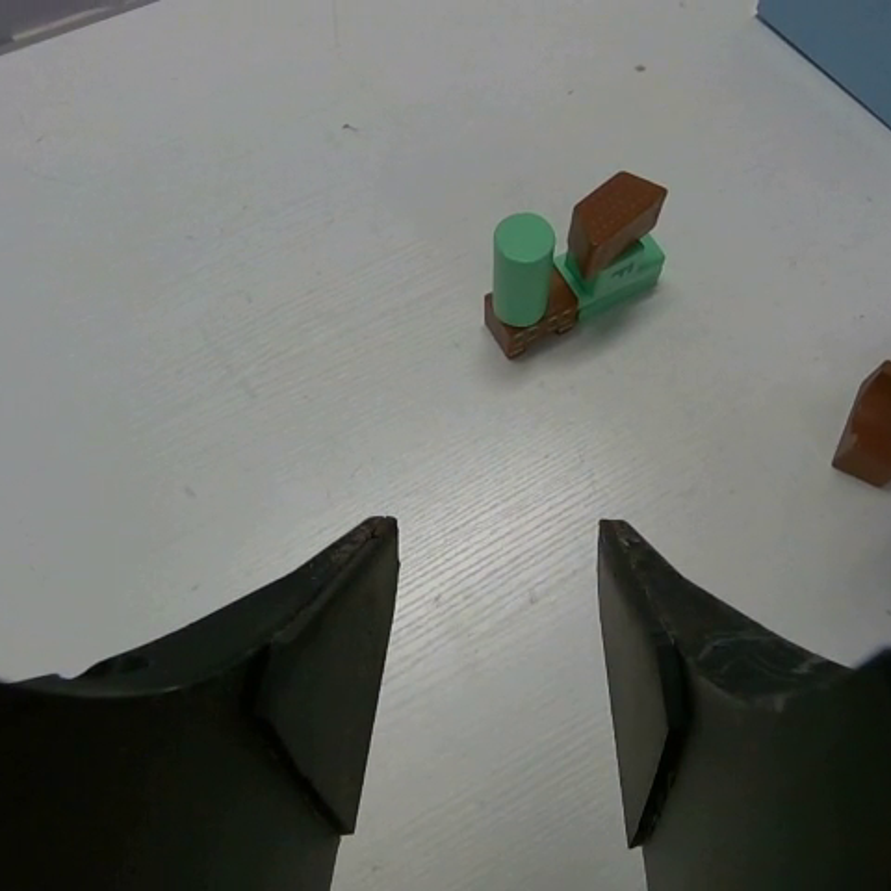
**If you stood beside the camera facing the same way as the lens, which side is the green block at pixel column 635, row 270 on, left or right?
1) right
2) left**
1

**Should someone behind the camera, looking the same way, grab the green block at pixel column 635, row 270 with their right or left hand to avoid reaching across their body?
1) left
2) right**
2

